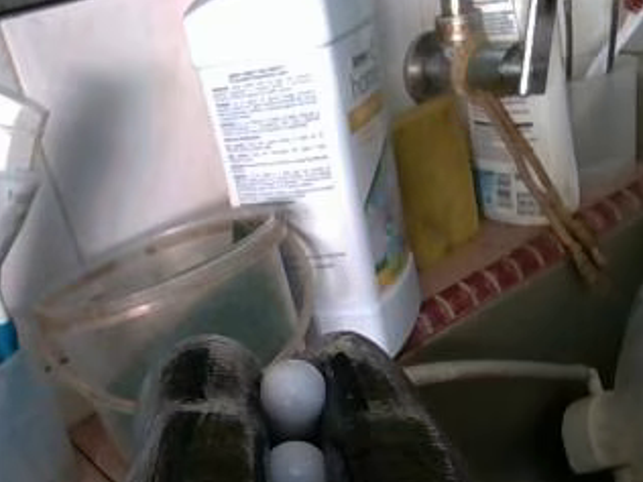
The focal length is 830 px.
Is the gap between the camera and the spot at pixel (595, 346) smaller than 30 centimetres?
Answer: no
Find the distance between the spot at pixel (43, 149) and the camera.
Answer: 39.5 centimetres
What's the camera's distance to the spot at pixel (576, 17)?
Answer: 63.4 centimetres
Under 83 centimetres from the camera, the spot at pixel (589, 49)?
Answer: yes
